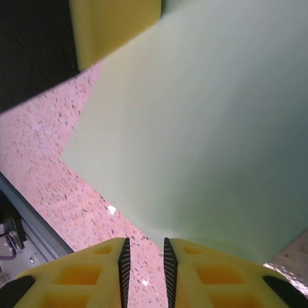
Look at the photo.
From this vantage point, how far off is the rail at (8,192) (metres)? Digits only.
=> 0.365
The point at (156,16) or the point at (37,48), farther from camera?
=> point at (156,16)
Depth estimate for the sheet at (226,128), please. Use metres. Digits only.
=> 0.084
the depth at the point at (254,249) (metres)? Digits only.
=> 0.091
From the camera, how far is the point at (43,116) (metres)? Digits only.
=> 0.184
